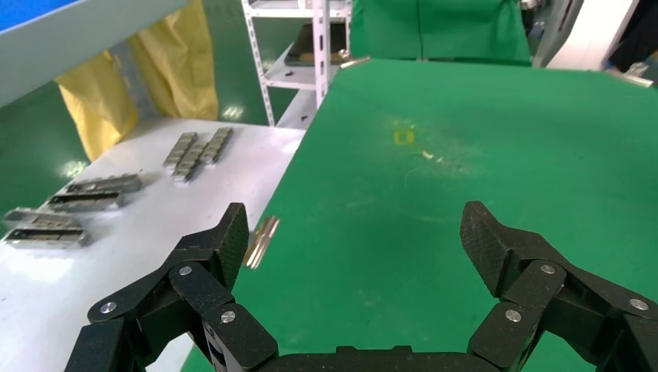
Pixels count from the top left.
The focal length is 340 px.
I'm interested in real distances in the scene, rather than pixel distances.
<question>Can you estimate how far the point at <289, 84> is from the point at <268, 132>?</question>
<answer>around 34.3 inches</answer>
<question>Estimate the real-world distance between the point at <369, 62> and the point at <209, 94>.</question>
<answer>around 14.2 inches</answer>
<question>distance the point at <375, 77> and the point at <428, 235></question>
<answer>around 15.0 inches</answer>
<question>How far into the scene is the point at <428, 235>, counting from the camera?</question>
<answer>around 15.0 inches</answer>
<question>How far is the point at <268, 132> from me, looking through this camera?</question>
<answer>around 27.5 inches</answer>
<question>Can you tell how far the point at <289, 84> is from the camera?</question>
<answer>around 58.8 inches</answer>
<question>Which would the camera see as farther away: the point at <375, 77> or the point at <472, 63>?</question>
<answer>the point at <472, 63></answer>
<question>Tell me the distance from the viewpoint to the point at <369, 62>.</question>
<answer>around 27.6 inches</answer>
